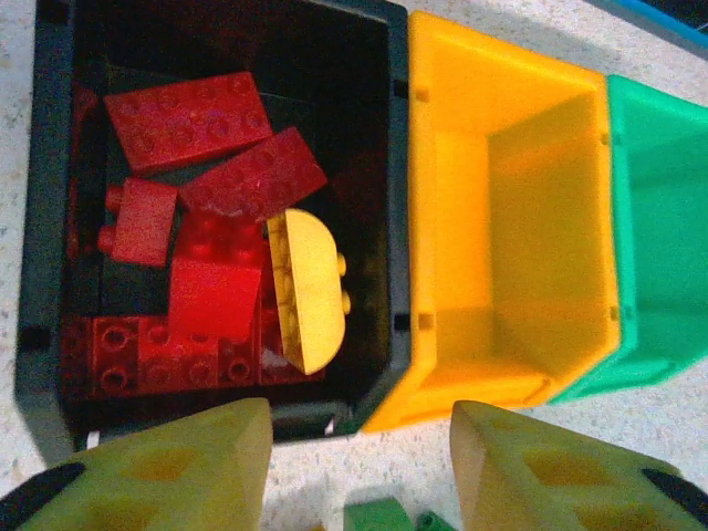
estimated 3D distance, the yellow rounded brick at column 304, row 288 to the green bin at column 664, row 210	0.274 m
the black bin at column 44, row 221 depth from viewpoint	0.114 m
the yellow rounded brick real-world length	0.062 m
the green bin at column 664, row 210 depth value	0.297 m
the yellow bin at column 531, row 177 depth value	0.250 m
